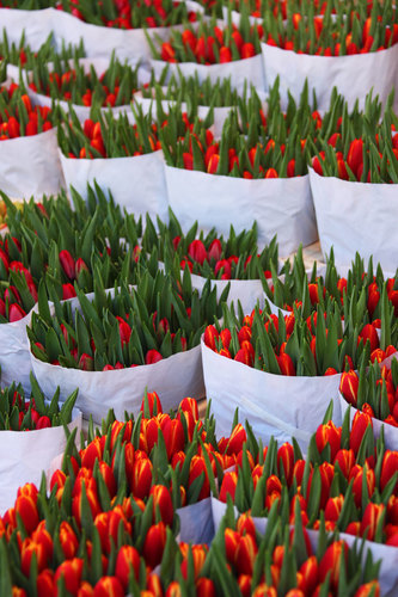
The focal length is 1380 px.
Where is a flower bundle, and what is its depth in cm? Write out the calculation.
Position in the image: (123, 325)
Endpoints: (32, 342), (219, 306)
Size in the image = √((219 − 32)² + (342 − 306)²) = 190 px
Physical size ≈ 31.0 cm
Depth = focal length × physical size / size in the image = 1380 × 31.0 / 190 = 225.2 cm
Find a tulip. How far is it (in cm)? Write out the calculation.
Position in the image: (154, 545)
Endpoints: (151, 567), (159, 522)
Size in the image = √((159 − 151)² + (567 − 522)²) = 46 px
Physical size ≈ 5.9 cm
Depth = focal length × physical size / size in the image = 1380 × 5.9 / 46 = 177.0 cm
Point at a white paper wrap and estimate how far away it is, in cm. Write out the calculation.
Position in the image: (124, 382)
Endpoints: (40, 383), (203, 382)
Size in the image = √((203 − 40)² + (383 − 382)²) = 163 px
Physical size ≈ 26.5 cm
Depth = focal length × physical size / size in the image = 1380 × 26.5 / 163 = 224.4 cm
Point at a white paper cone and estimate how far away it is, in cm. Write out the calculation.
Position in the image: (244, 205)
Endpoints: (167, 190), (314, 220)
Size in the image = √((314 − 167)² + (220 − 190)²) = 150 px
Physical size ≈ 28.6 cm
Depth = focal length × physical size / size in the image = 1380 × 28.6 / 150 = 263.1 cm
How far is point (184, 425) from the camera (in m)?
1.98
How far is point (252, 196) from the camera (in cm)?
259.6
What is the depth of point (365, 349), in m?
2.08
